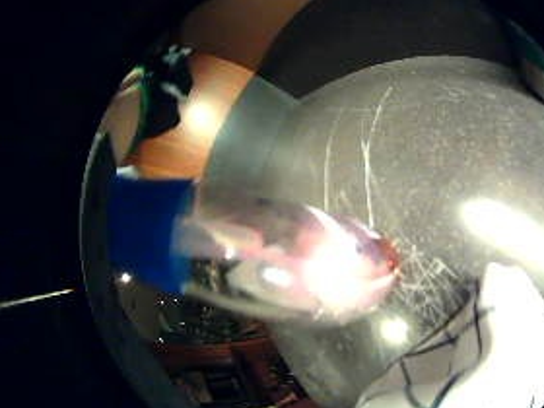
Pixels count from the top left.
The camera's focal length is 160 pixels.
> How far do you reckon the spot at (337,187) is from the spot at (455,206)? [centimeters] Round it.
roughly 14 cm
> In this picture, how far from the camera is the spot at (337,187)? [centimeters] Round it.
That's 20 cm.
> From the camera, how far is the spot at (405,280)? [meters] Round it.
0.09 m from the camera.
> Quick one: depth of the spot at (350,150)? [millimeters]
I'd estimate 194 mm.
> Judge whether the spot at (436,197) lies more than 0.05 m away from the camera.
yes
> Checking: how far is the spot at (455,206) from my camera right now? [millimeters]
About 63 mm.
